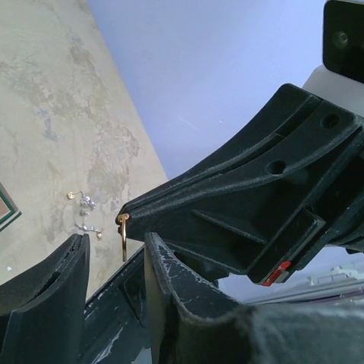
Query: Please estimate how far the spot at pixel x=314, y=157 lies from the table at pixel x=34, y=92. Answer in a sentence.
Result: The estimated distance from the table at pixel x=34, y=92 to the spot at pixel x=314, y=157 is 465 millimetres.
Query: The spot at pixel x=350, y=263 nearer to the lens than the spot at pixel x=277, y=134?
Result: Nope.
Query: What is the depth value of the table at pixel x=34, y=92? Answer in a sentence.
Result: The camera sees the table at pixel x=34, y=92 at a depth of 495 millimetres.
